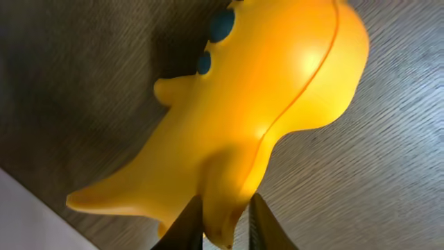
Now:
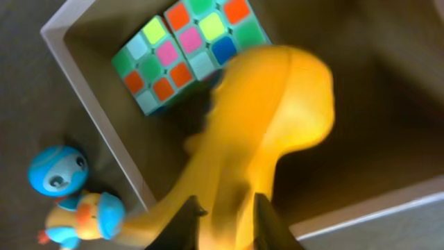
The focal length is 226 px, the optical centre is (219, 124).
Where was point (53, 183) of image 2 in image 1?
out of view
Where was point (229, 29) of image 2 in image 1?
out of view
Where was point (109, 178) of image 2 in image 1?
out of view
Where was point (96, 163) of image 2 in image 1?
out of view
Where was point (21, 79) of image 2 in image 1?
out of view
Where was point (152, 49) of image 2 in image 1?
out of view
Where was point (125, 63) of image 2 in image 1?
out of view
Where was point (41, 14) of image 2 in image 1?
out of view
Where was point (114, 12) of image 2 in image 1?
out of view
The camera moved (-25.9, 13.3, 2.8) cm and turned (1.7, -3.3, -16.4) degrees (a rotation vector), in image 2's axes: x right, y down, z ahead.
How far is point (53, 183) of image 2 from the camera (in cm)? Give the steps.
Match in image 1: out of view, so can't triangulate
Estimated depth ~ 24.9 cm
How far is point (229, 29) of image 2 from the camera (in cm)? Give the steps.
Match in image 1: out of view, so can't triangulate
Estimated depth ~ 15.5 cm
